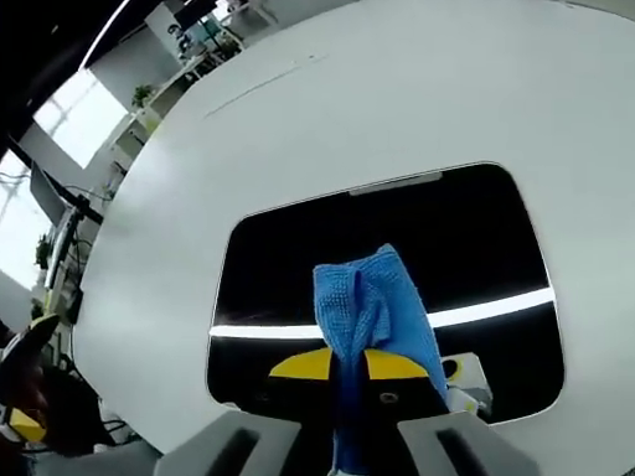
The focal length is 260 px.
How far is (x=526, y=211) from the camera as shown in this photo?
0.118 meters

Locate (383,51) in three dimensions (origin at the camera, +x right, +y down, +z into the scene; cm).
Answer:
(9.1, -27.0, 29.8)

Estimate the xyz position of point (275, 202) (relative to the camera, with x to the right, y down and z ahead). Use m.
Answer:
(-0.036, -0.030, 0.222)

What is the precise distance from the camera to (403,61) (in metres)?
0.262

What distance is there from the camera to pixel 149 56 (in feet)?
11.420

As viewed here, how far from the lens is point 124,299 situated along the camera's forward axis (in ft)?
0.946

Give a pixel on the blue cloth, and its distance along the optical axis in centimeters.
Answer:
[364,299], 11.5 centimeters

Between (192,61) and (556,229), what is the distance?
4261 mm

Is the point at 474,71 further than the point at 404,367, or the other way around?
the point at 474,71

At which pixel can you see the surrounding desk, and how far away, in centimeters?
[419, 82], 22.6 centimeters

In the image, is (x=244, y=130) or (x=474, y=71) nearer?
(x=474, y=71)

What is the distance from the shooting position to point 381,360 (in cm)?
9.3

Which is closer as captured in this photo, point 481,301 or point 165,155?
point 481,301

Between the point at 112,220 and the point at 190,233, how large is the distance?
476 mm

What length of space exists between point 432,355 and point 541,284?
0.070 metres

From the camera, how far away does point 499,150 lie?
0.149 meters

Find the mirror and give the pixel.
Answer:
(295, 255)

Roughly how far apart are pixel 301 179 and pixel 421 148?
10.3 cm

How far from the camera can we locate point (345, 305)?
0.368ft

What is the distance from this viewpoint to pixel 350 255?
0.523 feet
